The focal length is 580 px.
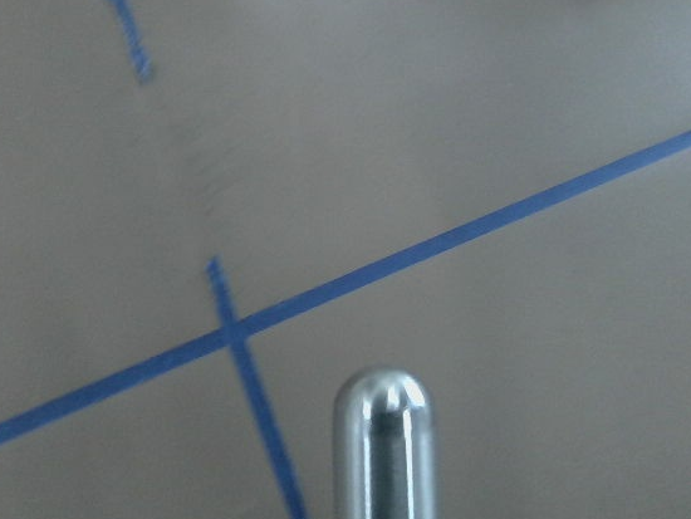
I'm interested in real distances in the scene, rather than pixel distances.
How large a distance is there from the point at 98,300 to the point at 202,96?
0.12 m

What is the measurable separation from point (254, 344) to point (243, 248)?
52 mm

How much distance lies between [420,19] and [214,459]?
278 millimetres

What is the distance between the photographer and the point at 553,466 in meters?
0.32

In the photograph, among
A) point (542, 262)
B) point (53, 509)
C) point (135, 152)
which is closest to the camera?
point (53, 509)

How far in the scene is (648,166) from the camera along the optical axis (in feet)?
1.18

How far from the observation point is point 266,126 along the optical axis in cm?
32.9

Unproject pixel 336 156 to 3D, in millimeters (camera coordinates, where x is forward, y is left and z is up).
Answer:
(332, 5, 59)

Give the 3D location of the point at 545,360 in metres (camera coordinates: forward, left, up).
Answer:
(0.326, -0.111, -0.056)

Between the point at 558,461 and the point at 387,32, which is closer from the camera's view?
the point at 558,461

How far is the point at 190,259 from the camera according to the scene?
0.31 metres

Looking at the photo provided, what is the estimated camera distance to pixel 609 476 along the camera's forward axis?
0.32 meters

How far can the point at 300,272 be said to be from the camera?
31.6 centimetres

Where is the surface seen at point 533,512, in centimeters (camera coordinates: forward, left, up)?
(30.9, -9.9, -13.3)

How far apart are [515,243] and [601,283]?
0.182ft

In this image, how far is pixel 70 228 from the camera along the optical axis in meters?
0.30

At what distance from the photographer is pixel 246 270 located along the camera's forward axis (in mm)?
311

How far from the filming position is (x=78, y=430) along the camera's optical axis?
28.5 cm

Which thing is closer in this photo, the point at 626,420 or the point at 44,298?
the point at 44,298

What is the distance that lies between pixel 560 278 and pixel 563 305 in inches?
0.63

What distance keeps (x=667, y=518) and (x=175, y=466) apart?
263 mm

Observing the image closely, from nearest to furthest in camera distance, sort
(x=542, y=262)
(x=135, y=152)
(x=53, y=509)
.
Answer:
(x=53, y=509) < (x=135, y=152) < (x=542, y=262)
